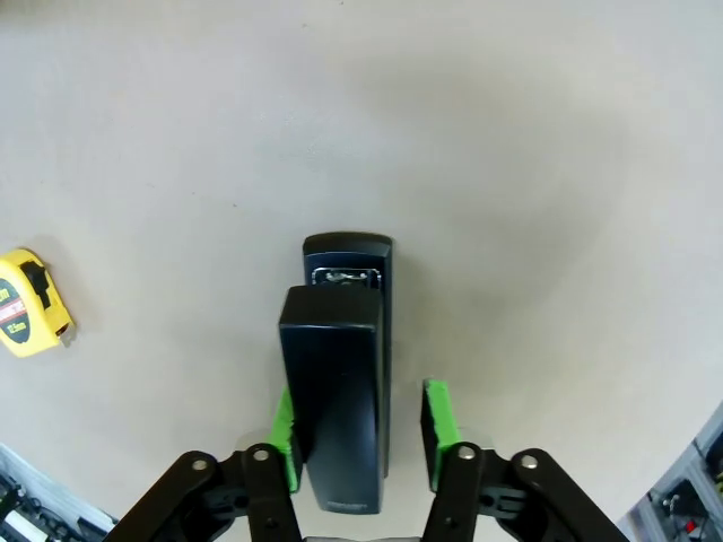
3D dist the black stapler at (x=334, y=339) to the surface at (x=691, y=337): 0.171 meters
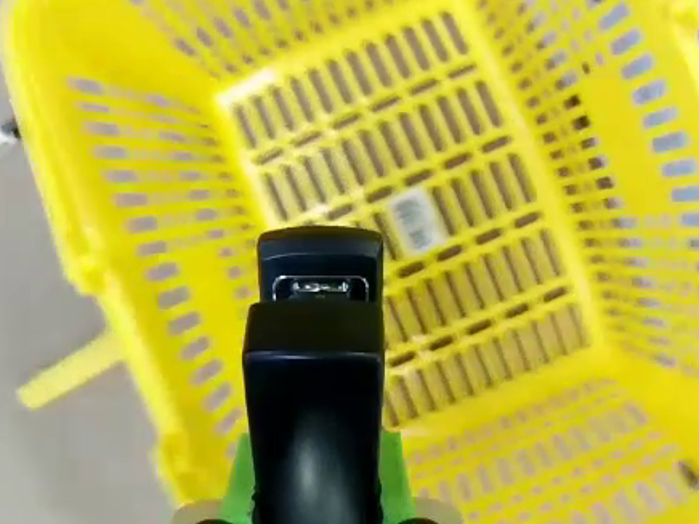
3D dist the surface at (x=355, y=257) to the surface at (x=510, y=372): 0.283 meters
